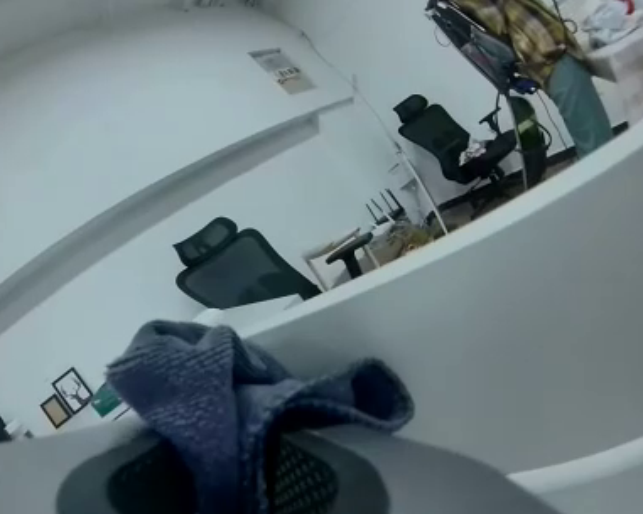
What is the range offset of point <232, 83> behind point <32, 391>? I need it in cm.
102.1 centimetres

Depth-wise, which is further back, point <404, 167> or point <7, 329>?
point <404, 167>

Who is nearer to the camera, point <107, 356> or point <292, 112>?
point <107, 356>

